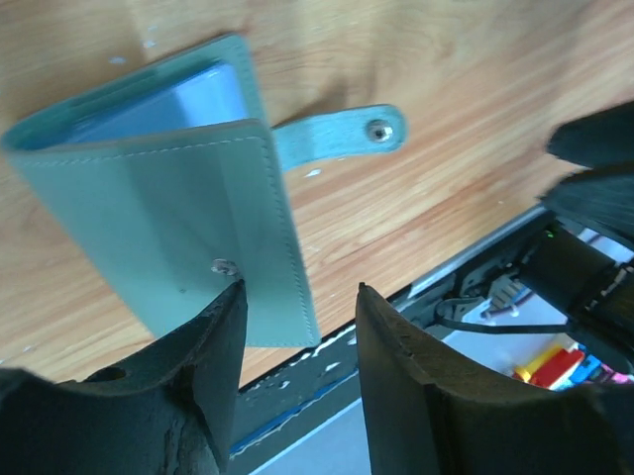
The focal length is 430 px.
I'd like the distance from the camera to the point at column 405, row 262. 30.0 cm
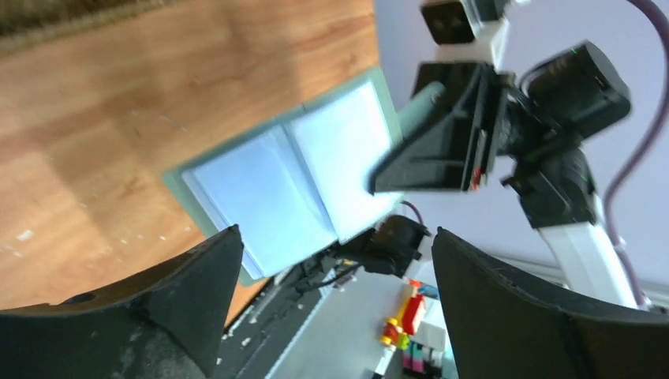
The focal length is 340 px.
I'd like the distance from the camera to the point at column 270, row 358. 47.9 cm
